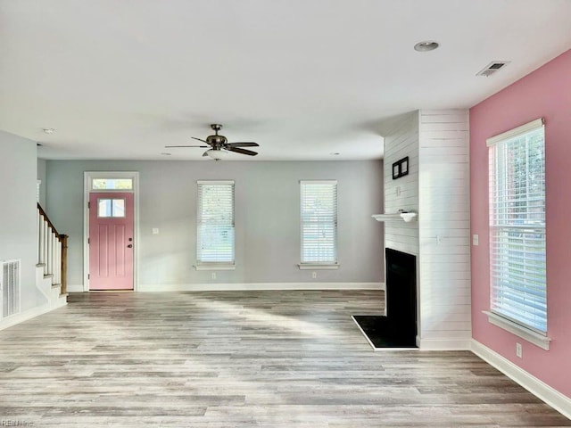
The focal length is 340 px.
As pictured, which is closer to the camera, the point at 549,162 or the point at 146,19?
the point at 146,19

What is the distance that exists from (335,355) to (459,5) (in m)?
3.19

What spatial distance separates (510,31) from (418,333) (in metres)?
3.02

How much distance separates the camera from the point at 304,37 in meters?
2.22

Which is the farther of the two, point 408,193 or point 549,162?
point 408,193

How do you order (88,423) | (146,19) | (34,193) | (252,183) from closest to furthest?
1. (146,19)
2. (88,423)
3. (34,193)
4. (252,183)

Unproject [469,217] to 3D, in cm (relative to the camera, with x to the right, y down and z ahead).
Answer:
(203, 3, 370)

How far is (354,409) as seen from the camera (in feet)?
8.39

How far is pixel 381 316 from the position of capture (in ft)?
16.2

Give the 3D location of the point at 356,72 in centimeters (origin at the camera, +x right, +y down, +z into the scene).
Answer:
(58, -117, 276)

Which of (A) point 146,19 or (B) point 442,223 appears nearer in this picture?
(A) point 146,19

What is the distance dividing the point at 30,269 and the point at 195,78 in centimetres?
416

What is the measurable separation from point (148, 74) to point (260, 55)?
99 cm

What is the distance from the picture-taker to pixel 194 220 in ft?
22.4

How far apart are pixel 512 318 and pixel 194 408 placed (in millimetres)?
2846

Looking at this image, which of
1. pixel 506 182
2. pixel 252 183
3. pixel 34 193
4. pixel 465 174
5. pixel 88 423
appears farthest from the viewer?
pixel 252 183

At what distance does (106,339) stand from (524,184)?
475cm

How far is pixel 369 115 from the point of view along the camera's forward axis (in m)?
3.91

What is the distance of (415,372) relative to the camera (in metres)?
3.18

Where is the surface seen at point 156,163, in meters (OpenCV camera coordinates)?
(-2.61, -1.02, 6.80)

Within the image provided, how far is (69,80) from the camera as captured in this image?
286 centimetres

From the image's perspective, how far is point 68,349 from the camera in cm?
375

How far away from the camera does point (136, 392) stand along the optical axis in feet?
9.23
